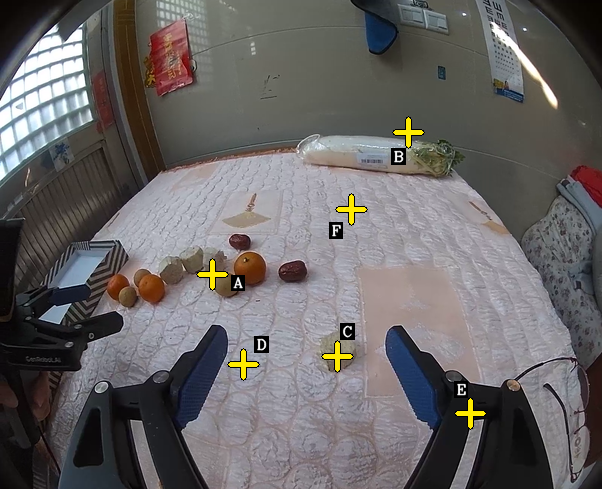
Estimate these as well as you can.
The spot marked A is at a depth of 24.9 centimeters.
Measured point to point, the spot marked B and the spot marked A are 73.5 centimeters apart.
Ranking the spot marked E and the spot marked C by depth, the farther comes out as the spot marked C.
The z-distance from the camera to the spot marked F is 32.4 centimeters.
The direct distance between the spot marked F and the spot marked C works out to 22.7 centimeters.
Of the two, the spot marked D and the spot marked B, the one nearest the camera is the spot marked D.
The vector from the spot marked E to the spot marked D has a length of 16.5 centimeters.
